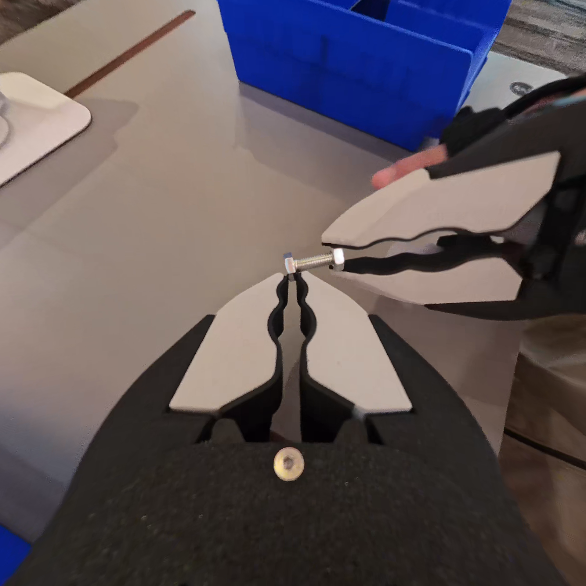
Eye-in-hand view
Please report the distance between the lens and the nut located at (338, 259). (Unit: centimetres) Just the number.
13.0
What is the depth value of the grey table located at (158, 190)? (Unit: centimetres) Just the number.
26.9
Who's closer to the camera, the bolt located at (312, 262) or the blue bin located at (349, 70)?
bolt
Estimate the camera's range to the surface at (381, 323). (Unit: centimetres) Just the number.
9.1
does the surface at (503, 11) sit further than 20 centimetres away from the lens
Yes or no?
Yes.
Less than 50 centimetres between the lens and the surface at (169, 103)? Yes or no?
Yes.
